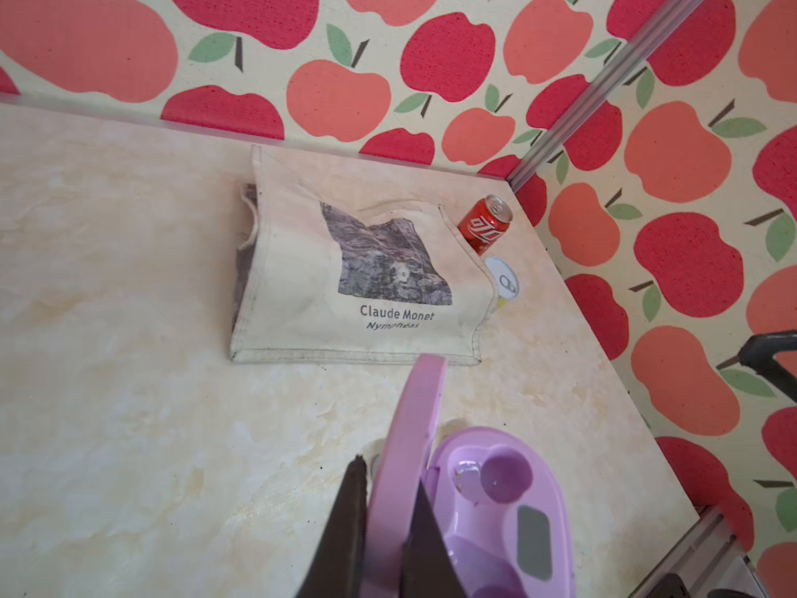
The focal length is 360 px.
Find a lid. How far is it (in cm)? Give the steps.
Location: (506, 278)
Edges: (494, 257), (513, 298)
Span in pixels = √((513 − 494)² + (298 − 257)²) = 45 px
Real span ≈ 7.1 cm
Distance = focal length × real span ÷ span in pixels = 360 × 7.1 ÷ 45 = 56.8 cm
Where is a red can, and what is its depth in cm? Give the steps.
Location: (485, 223)
Edges: (472, 209), (500, 236)
Span in pixels = √((500 − 472)² + (236 − 209)²) = 39 px
Real span ≈ 6.1 cm
Distance = focal length × real span ÷ span in pixels = 360 × 6.1 ÷ 39 = 56.3 cm
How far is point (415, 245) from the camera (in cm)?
51.1
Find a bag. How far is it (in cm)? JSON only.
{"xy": [357, 285], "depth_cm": 41.8}
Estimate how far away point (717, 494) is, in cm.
62.3
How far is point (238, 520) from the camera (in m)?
0.319
